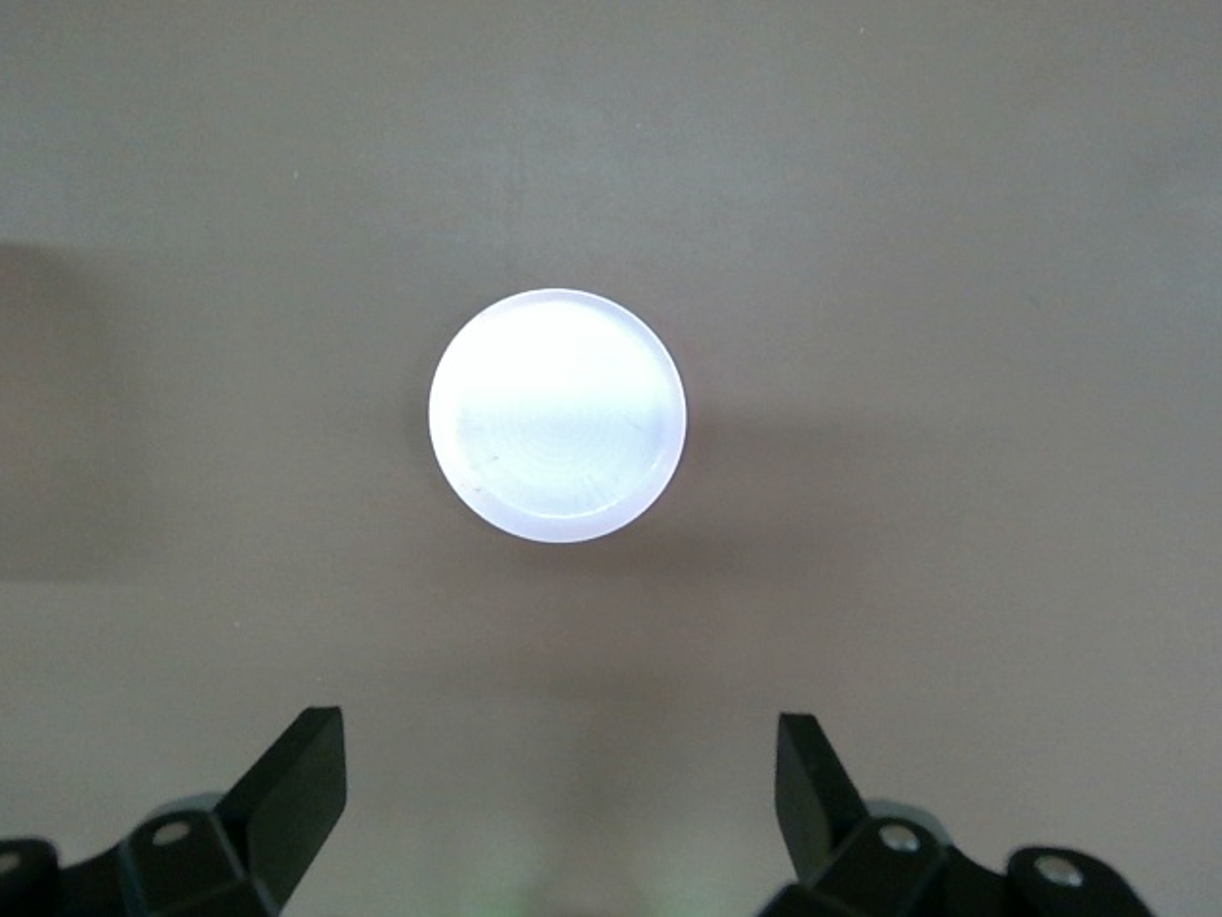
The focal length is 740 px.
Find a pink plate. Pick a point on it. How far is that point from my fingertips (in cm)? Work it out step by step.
Where the fingertips would meet: pixel (567, 730), depth ≈ 16.4 cm
Pink plate: pixel (556, 415), depth ≈ 54.7 cm
Ahead = object depth - fingertip depth = 54.7 - 16.4 = 38.3 cm
Right of the fingertips ≈ -3.3 cm
Down from the fingertips ≈ -9.4 cm
Straight-line distance = √(ahead² + right² + down²) = √(38.3² + (-3.3)² + (-9.4)²) = 39.6 cm
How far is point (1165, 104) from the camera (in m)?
0.50
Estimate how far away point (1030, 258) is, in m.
0.52
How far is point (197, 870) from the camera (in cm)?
9.8
